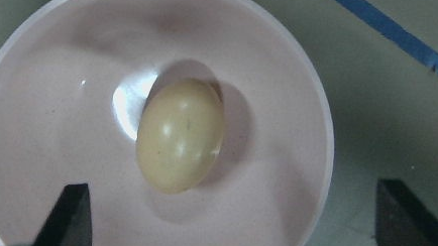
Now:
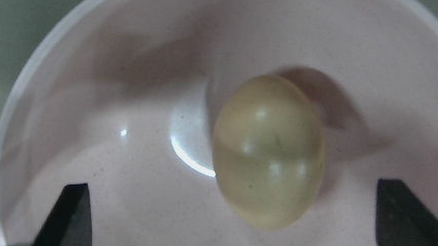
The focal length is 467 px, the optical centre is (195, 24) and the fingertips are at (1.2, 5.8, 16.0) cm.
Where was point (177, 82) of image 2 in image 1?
[133, 61]
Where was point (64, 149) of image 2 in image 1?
[34, 83]
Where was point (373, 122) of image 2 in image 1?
[261, 140]
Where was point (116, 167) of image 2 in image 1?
[65, 112]
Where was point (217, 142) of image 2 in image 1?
[146, 113]
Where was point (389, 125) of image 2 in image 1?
[270, 143]
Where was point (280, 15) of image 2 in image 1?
[222, 39]
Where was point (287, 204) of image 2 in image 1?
[180, 175]
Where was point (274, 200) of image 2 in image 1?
[172, 168]
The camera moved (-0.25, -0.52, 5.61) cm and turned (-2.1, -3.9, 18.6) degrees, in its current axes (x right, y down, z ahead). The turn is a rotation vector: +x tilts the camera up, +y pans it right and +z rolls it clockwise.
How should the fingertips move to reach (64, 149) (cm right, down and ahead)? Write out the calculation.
Same point in image 1: (34, 83)
Lens distortion: small
With the camera's turn undone = (34, 83) rotated by (2.1, 3.9, -18.6) degrees = (93, 107)
Disparity in y = 107 − 149 = -42 px
Pixels from centre = 107 − 24 = 83 px
Depth = (focal length × move down − pixels from centre × move ahead) ÷ disparity = (467 × (-0.52) − 83 × 5.61) ÷ (-42) = (-242.84 − 465.63) ÷ (-42) = -708.47 ÷ (-42) = 16.9 cm
Right of the camera = (x − centre x) × depth ÷ focal length = (64 − 195) × 16.9 ÷ 467 = -4.7 cm
Down from the camera = (y − centre y) × depth ÷ focal length = (149 − 24) × 16.9 ÷ 467 = 4.5 cm
From the fingertips = (right, down, depth) − fingertips = (-4.7, 4.5, 16.9) − (1.2, 5.8, 16.0) = (-5.9, -1.3, 0.9) cm
Would the fingertips close on that exact spot? no
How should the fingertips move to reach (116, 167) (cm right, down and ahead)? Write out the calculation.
Same point in image 1: (65, 112)
Lens distortion: small
With the camera's turn undone = (65, 112) rotated by (2.1, 3.9, -18.6) degrees = (130, 124)
Disparity in y = 124 − 167 = -43 px
Pixels from centre = 124 − 24 = 100 px
Depth = (focal length × move down − pixels from centre × move ahead) ÷ disparity = (467 × (-0.52) − 100 × 5.61) ÷ (-43) = (-242.84 − 561) ÷ (-43) = -803.84 ÷ (-43) = 18.7 cm
Right of the camera = (x − centre x) × depth ÷ focal length = (116 − 195) × 18.7 ÷ 467 = -3.2 cm
Down from the camera = (y − centre y) × depth ÷ focal length = (167 − 24) × 18.7 ÷ 467 = 5.7 cm
From the fingertips = (right, down, depth) − fingertips = (-3.2, 5.7, 18.7) − (1.2, 5.8, 16.0) = (-4.4, -0.1, 2.7) cm
Would the fingertips close on that exact spot? no
